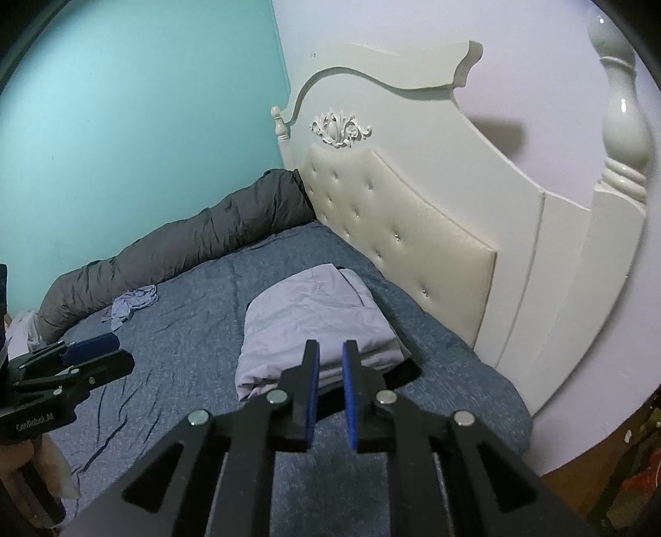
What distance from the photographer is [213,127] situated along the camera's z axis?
3.314 feet

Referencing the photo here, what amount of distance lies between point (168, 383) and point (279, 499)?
430 millimetres

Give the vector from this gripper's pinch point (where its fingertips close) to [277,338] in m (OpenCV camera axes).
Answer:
(-0.086, 0.044, 0.266)

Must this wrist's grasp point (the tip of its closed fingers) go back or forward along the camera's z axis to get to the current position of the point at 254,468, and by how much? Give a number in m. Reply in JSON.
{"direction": "back", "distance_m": 0.084}

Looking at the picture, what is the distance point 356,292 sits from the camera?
1.480 feet

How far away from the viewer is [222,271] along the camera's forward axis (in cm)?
92.7

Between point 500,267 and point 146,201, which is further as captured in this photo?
point 146,201

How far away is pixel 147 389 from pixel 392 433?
72.0 cm

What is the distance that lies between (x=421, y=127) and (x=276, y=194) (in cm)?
72.2

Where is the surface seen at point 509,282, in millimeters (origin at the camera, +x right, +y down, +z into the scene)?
(263, -8, 310)

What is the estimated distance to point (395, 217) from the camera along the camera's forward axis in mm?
512

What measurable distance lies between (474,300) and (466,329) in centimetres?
7.5

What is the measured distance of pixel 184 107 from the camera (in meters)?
0.886

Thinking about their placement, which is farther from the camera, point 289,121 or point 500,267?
point 289,121

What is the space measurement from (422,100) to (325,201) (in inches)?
23.48

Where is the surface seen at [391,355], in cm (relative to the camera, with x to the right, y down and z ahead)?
(8.6, 9.7, 34.7)

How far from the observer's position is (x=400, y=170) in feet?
1.465

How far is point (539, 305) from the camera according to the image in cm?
26.4

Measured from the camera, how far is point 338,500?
0.269 meters

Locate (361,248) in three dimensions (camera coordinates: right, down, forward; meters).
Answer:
(0.092, -0.115, 0.754)

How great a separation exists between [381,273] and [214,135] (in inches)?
43.01

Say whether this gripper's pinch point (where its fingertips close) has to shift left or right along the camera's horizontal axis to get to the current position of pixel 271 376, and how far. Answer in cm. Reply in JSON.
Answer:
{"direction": "left", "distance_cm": 7.8}

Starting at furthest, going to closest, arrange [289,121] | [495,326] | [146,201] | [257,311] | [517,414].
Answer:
1. [146,201]
2. [289,121]
3. [257,311]
4. [495,326]
5. [517,414]

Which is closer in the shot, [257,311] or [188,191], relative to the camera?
[257,311]

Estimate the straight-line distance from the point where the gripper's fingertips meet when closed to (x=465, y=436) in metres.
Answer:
0.083

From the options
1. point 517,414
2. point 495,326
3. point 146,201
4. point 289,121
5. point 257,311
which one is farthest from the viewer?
point 146,201

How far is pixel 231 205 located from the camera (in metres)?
0.996
